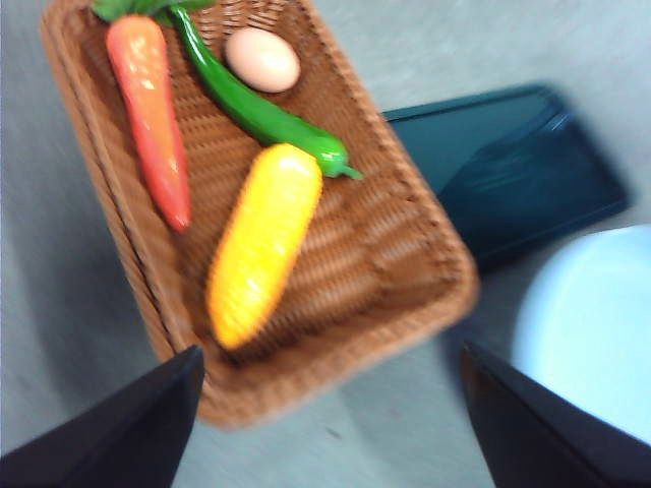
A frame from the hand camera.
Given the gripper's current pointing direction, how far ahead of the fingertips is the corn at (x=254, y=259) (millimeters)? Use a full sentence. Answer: Along where the gripper points, the separation between its tips and the corn at (x=254, y=259) is 150 millimeters.
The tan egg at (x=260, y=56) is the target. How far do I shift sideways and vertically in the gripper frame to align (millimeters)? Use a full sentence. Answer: Move the gripper 56 millimeters to the left and 82 millimeters up.
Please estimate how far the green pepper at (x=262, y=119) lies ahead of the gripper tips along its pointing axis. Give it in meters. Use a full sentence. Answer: The approach depth from the fingertips to the green pepper at (x=262, y=119) is about 0.248 meters.
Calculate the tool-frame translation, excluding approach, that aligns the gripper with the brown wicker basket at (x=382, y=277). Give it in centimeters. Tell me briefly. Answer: It's 3.6 centimeters to the right and 7.0 centimeters down.
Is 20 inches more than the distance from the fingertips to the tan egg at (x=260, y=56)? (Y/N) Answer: Y.
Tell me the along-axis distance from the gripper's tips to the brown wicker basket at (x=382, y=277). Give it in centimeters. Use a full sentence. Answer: Only counting the approach direction, the brown wicker basket at (x=382, y=277) is forward of the fingertip plane by 20.4 centimeters.
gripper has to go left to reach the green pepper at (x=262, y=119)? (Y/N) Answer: Y.
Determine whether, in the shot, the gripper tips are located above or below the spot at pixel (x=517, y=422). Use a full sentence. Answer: The gripper tips appear above the spot at pixel (x=517, y=422) in the shot.
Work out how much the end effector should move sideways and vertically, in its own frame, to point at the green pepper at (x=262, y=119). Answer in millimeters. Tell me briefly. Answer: You'd move 53 millimeters to the left and 38 millimeters up.
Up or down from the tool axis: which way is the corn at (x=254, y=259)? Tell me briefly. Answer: It's down in the gripper's frame.
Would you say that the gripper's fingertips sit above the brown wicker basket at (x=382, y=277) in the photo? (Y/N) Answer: N.
